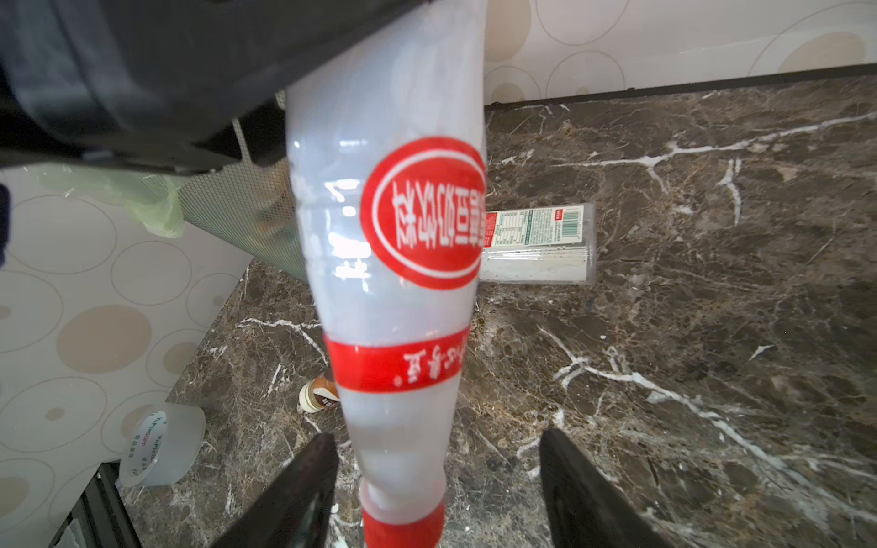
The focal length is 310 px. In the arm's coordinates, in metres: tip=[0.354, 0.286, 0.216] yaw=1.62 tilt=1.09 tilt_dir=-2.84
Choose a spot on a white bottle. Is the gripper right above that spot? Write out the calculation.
White bottle: pixel (394, 295)
Going straight down, the gripper lands at: (438, 446)
Error right in the picture ≈ 0.009 m, ignoring height (the point only appears left of the landing spot because of the viewpoint)
Error up in the picture ≈ 0.027 m
Picture right, in the arm's axes = (cos(yaw), sin(yaw)) = (cos(1.62), sin(1.62)) = (-0.049, 0.999)
Picture up, in the arm's axes = (-sin(yaw), cos(yaw)) = (-0.999, -0.049)
Move = error right × picture right + error up × picture up = 0.009 × (-0.049, 0.999) + 0.027 × (-0.999, -0.049) = (-0.027, 0.008) m
Goal = tip + move = (0.354, 0.286) + (-0.027, 0.008) = (0.327, 0.294) m
Length of the move = √((-0.027)² + 0.008²) = 0.028 m
Lined up (within 0.02 m)? 0.028 ≥ 0.02, so no
